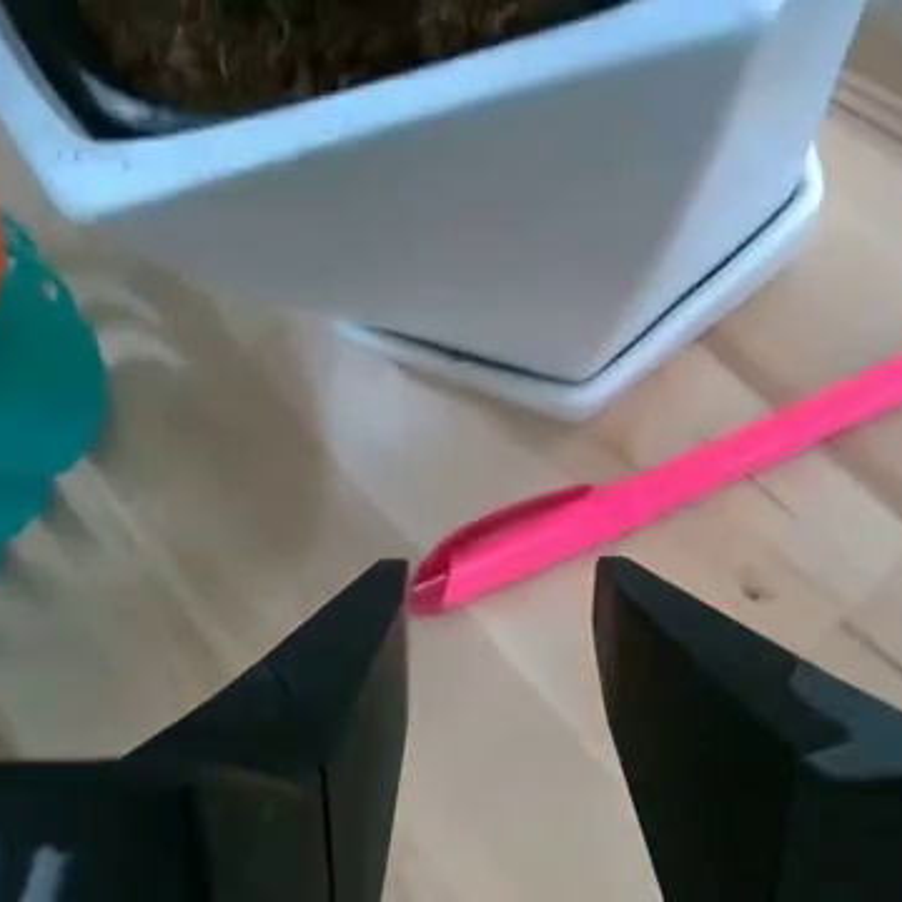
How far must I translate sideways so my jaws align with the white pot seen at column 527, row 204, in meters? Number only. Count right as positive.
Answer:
+0.001
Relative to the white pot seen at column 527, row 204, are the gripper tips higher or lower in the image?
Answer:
lower
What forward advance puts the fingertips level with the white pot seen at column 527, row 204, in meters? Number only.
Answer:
0.009
